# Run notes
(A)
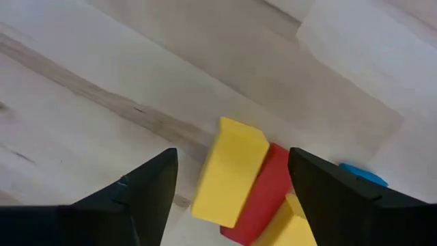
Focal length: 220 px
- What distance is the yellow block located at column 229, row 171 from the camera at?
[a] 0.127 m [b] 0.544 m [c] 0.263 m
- a
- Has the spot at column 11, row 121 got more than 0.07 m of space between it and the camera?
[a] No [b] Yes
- b
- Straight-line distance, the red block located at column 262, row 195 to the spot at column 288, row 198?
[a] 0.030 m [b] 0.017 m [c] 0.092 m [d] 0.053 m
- b
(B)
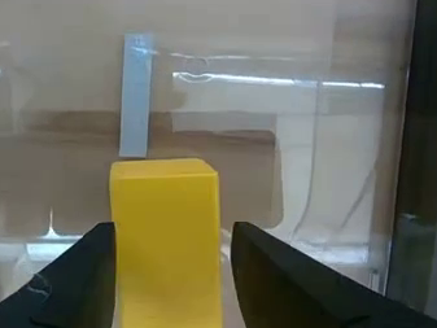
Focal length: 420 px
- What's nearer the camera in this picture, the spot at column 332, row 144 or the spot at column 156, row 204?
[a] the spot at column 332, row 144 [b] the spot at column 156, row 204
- b
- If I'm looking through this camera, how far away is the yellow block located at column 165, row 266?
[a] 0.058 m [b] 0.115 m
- b
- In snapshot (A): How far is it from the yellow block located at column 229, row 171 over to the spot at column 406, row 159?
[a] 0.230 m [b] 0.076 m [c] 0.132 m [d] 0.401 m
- c
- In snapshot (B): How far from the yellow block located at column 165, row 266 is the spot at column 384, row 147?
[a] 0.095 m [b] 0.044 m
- a
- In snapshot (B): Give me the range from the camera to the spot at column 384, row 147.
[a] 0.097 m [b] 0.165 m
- b
